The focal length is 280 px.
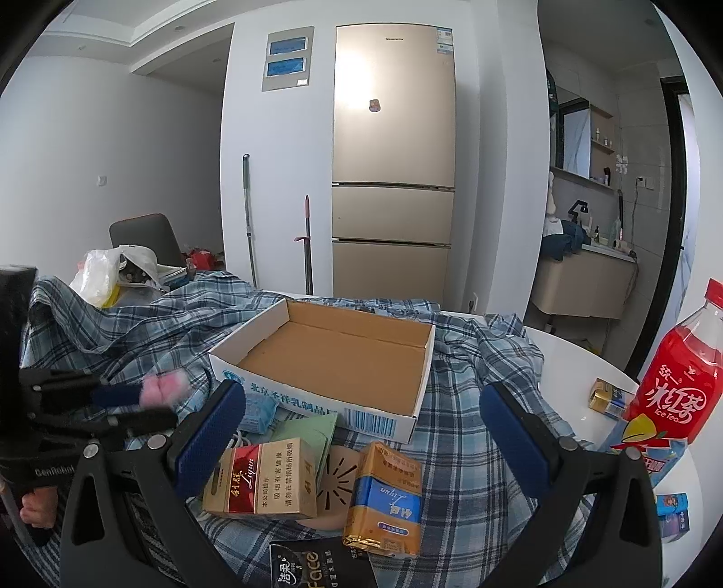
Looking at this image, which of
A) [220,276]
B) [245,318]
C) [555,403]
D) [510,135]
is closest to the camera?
[555,403]

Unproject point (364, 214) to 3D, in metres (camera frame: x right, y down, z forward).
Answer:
(0.018, -0.376, 1.151)

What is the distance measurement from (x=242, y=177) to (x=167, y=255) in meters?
0.926

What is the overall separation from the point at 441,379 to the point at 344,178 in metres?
1.002

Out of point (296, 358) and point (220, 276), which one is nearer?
point (296, 358)

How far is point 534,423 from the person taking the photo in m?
0.071

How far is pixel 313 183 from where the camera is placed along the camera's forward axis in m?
1.593

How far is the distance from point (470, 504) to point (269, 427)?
20.2 centimetres

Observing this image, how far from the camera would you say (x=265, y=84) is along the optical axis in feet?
4.387

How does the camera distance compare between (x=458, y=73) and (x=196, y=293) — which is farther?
(x=458, y=73)

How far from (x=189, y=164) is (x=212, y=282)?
10.317 ft

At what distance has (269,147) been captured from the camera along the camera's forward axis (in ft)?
4.992

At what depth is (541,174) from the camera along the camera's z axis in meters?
1.014

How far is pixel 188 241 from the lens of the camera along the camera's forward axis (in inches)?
113.30

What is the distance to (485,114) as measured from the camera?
1.201m

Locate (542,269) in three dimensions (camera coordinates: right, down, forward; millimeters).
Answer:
(970, -174, 1253)

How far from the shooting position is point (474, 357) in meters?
0.340

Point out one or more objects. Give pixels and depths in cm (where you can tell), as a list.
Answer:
- red-gold pack (262, 479): 14.8 cm
- plastic bag (103, 270)
- green sheet (312, 431): 22.5 cm
- gold-blue pack (383, 497): 15.4 cm
- blue plaid cloth (474, 451): 22.5 cm
- red iced-tea bottle (673, 384)
